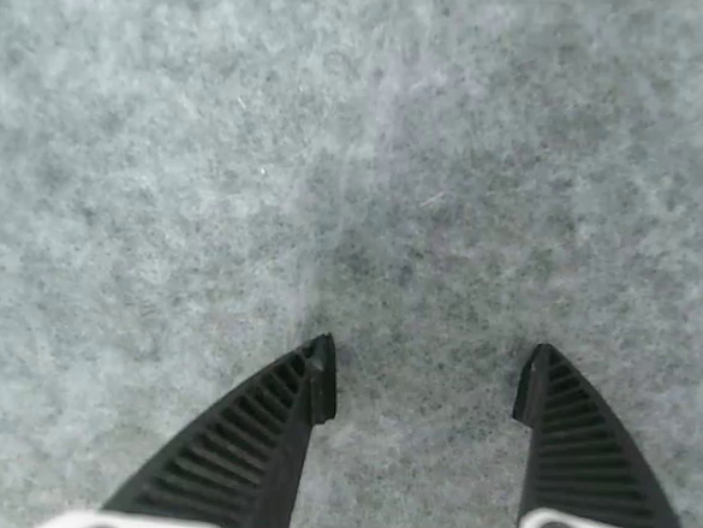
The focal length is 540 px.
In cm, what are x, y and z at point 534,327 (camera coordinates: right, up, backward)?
(4.1, -1.4, -11.9)

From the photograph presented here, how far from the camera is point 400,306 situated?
12.1 centimetres

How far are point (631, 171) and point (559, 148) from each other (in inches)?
0.63

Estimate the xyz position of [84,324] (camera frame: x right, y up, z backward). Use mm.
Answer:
(-61, -14, -127)

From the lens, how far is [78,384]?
0.423ft

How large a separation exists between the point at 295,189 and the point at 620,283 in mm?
74

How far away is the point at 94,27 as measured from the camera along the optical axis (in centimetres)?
12.1

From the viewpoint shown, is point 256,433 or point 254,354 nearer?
point 256,433

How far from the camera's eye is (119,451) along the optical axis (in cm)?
13.0

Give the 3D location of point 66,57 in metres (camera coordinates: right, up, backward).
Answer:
(-0.062, 0.045, -0.122)

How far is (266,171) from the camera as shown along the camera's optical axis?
0.397 feet

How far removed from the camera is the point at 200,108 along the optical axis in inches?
4.77

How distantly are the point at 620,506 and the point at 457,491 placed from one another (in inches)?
2.01

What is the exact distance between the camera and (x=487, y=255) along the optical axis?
11.8 centimetres

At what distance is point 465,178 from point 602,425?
0.06 metres

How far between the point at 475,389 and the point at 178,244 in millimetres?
75

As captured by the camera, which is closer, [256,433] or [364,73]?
[256,433]

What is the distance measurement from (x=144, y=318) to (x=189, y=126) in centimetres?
4.4

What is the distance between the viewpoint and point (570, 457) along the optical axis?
8.9cm

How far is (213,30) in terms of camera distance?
11.9 centimetres
